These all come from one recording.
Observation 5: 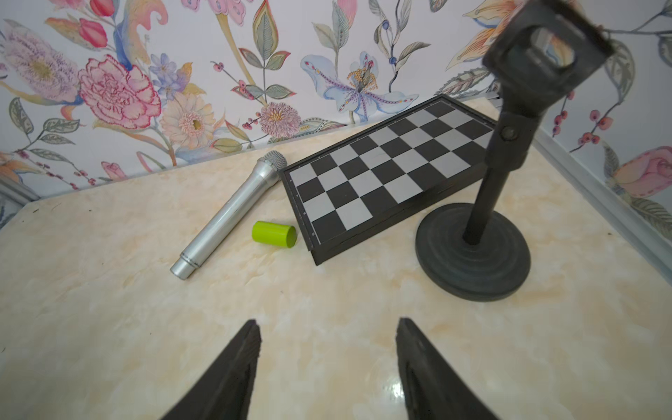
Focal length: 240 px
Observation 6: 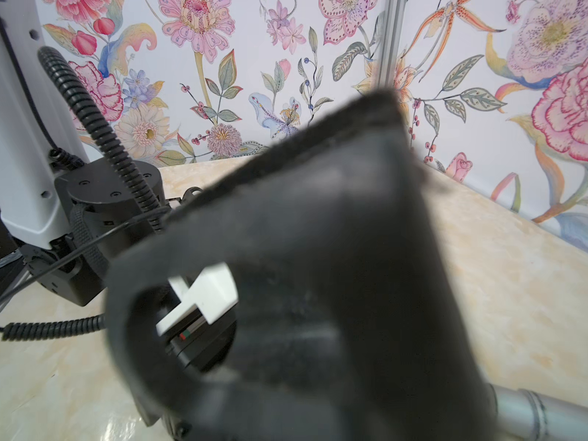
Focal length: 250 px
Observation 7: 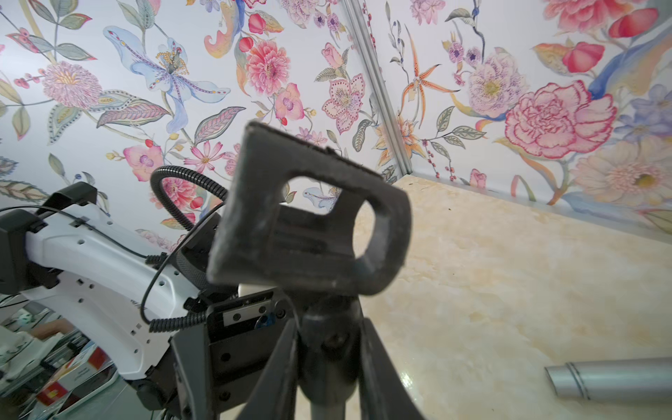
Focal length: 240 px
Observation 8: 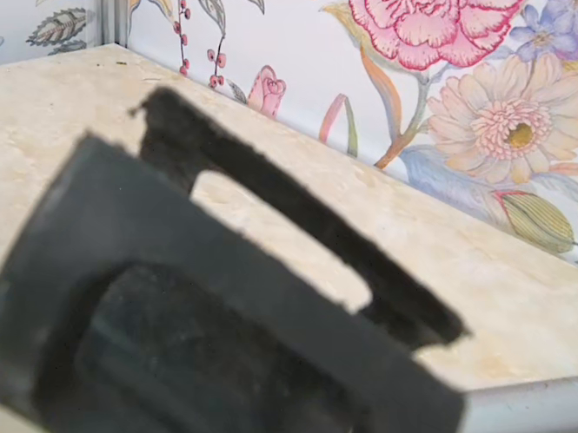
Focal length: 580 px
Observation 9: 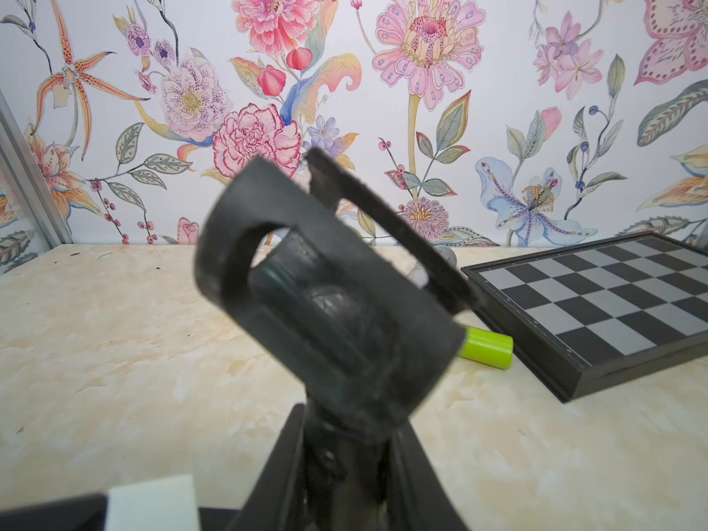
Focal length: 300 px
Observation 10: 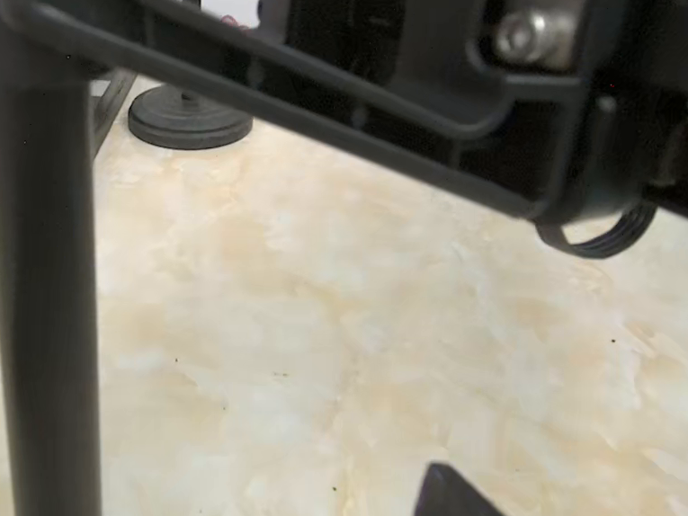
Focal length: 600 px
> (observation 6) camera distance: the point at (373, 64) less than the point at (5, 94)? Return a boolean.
false
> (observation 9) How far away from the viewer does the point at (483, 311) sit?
0.368 m
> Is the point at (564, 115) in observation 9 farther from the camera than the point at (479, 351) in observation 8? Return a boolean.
true
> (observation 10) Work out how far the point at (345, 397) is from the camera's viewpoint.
0.308 m
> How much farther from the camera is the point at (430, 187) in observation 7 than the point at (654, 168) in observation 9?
0.206 m
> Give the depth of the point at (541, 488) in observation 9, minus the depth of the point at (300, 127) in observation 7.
-0.502 m
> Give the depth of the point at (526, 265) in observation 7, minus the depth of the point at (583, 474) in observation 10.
0.094 m
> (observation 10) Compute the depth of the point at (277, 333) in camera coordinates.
0.335 m
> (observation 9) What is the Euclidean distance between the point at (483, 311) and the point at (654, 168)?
0.403 m
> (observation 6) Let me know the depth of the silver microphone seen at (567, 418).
0.172 m
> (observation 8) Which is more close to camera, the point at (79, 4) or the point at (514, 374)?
the point at (514, 374)
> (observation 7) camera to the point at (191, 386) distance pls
0.126 m
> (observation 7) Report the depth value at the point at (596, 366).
0.248 m
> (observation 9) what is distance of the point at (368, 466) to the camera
0.069 m
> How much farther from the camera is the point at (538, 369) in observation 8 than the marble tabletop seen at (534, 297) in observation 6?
0.104 m
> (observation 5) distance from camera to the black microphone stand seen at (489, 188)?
0.204 m
